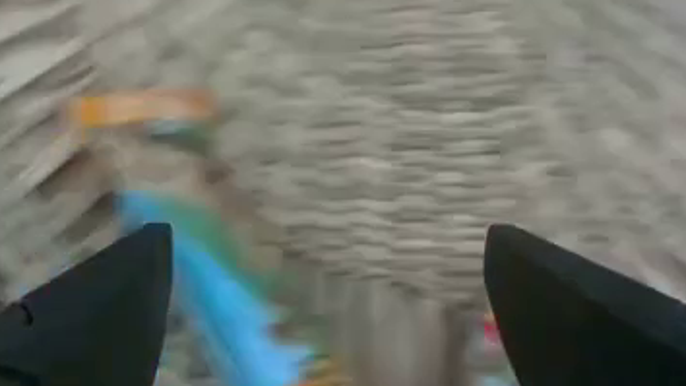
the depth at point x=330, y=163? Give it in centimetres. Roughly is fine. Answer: ~19 centimetres
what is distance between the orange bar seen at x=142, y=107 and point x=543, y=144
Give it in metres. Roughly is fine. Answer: ~0.12 metres
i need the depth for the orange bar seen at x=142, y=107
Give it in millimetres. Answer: ~185 millimetres
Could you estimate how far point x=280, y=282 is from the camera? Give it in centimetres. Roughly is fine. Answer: ~18 centimetres
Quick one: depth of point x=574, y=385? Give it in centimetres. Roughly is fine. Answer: ~9 centimetres
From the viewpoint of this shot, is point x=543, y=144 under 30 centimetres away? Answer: yep
